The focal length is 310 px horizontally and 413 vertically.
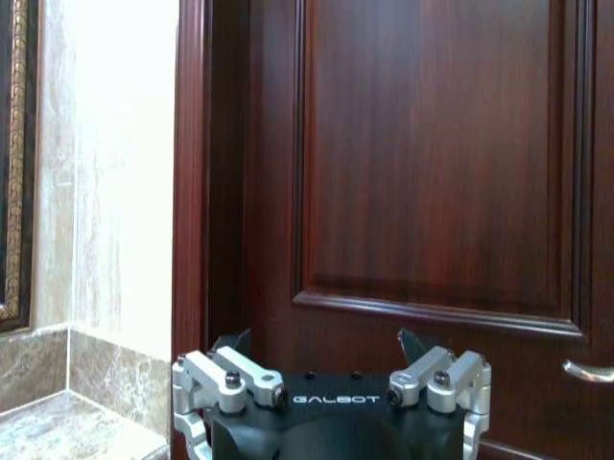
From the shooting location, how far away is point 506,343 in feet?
1.397

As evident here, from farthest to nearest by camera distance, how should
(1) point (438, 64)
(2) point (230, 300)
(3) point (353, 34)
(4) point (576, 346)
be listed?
(2) point (230, 300) → (3) point (353, 34) → (1) point (438, 64) → (4) point (576, 346)

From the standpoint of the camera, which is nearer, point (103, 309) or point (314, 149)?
point (314, 149)

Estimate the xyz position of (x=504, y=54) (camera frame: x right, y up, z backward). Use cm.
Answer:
(26.9, 18.8, -42.6)

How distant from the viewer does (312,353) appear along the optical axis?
55.8 centimetres

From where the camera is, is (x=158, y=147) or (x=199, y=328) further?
(x=158, y=147)

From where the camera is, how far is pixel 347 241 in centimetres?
53.1

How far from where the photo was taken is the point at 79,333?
2.331ft

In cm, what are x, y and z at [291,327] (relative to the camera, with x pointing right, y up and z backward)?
(-3.4, -12.8, -57.7)

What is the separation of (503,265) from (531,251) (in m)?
0.035

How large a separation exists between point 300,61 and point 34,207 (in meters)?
0.616

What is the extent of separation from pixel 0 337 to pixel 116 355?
222 millimetres

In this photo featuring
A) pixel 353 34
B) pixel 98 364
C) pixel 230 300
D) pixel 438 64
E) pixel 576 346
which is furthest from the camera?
pixel 98 364

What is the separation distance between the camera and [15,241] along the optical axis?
24.74 inches

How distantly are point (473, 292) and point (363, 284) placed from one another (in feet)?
0.539

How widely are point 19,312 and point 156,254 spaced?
0.305 meters

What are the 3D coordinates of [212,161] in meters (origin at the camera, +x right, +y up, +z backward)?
(-0.172, 0.098, -0.552)

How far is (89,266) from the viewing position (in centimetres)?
73.1

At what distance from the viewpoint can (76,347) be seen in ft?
2.335

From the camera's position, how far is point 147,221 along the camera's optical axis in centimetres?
65.2

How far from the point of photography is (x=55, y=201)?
717 mm

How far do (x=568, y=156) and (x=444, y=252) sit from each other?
0.571ft

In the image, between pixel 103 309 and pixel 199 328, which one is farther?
pixel 103 309
